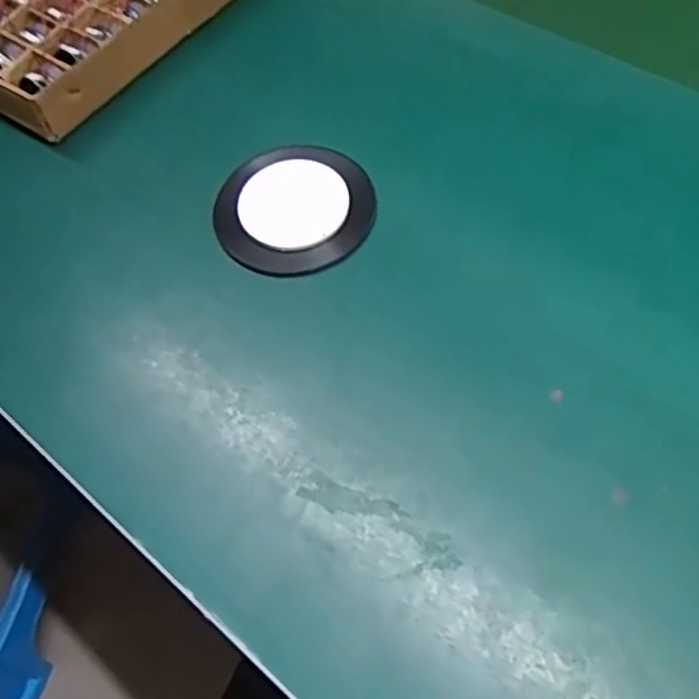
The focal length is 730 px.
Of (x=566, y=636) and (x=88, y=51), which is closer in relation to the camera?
(x=566, y=636)

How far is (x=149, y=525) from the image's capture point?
0.38 metres

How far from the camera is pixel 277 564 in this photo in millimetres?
358

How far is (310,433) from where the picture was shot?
0.39 m

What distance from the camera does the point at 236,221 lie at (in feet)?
1.49

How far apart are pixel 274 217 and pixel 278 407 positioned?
0.12 meters

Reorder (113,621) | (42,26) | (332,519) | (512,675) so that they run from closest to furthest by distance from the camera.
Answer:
(512,675), (332,519), (42,26), (113,621)

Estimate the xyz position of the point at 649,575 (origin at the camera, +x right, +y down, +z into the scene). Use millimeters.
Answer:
(137, 103, 342)

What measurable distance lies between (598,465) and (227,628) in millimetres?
194

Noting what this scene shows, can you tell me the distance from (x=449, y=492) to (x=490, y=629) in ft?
0.21

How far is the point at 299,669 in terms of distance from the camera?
335 millimetres

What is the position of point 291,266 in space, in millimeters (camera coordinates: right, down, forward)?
(-35, -51, 444)

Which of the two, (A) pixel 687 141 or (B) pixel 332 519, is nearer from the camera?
(B) pixel 332 519

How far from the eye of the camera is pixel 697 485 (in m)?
0.36

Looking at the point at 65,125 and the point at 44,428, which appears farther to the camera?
the point at 65,125

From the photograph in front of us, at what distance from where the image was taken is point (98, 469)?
38.5cm

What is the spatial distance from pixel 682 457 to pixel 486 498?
0.10 m

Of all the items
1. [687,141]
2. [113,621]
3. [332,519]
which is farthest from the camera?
[113,621]

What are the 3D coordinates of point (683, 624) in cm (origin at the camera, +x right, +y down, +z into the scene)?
(14.8, 12.1, 33.4)

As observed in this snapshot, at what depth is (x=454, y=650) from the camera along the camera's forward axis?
33.5 centimetres

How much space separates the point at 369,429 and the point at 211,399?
3.46 inches

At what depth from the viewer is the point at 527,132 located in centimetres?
48.3

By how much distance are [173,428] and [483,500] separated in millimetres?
166
